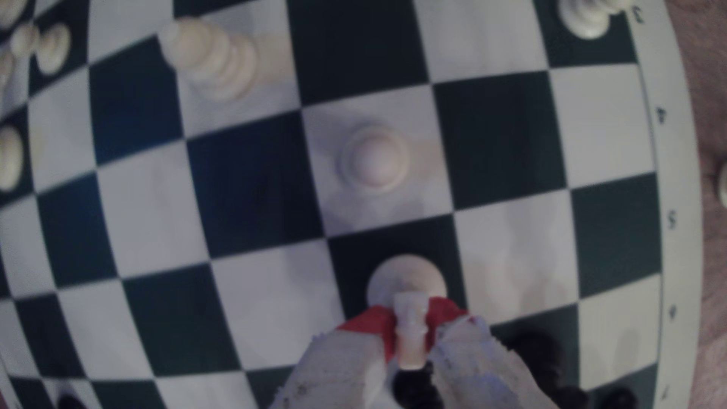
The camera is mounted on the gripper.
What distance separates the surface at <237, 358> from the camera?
13.7 centimeters
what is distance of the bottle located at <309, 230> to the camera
This image doesn't seem to have a bottle in it.
